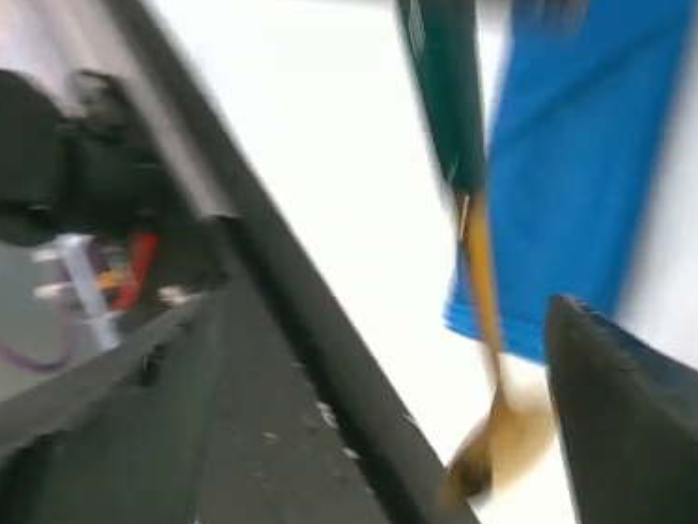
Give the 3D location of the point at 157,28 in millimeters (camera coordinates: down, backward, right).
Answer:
(-169, -528, -138)

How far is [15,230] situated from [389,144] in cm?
21.3

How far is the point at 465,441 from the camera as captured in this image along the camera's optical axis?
35.6cm

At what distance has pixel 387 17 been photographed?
0.409 metres

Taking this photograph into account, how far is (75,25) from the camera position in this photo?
0.582 meters

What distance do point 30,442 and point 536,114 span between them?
0.296 meters

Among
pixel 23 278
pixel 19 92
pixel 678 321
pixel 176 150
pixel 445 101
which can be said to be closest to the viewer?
pixel 445 101

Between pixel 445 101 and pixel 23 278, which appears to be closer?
pixel 445 101

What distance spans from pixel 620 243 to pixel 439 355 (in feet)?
0.355

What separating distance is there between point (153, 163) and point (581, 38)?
0.295 metres

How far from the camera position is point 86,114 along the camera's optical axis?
21.27 inches

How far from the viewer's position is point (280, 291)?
1.437 feet

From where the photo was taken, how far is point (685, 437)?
8.0 cm

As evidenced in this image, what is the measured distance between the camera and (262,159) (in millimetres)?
452

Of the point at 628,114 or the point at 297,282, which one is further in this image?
the point at 297,282

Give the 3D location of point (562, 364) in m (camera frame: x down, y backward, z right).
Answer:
(0.020, -0.139, 0.041)

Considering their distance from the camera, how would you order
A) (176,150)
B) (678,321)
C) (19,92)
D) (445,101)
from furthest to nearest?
(176,150) > (19,92) > (678,321) > (445,101)

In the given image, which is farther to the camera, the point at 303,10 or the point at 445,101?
the point at 303,10

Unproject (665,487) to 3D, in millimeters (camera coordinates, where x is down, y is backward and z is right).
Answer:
(27, -87, 38)

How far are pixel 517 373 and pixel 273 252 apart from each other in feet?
0.564

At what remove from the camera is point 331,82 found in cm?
42.8

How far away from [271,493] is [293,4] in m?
0.292

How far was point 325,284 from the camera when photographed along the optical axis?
0.419 metres
